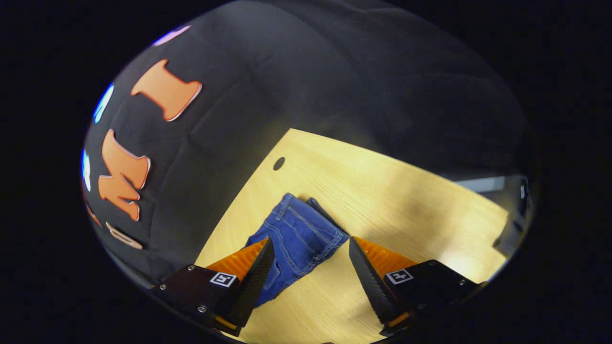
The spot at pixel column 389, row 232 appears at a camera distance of 16.2 cm.
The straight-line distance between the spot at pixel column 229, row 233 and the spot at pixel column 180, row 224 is 28.9 cm.
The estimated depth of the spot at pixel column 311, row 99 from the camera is 46.4 cm.
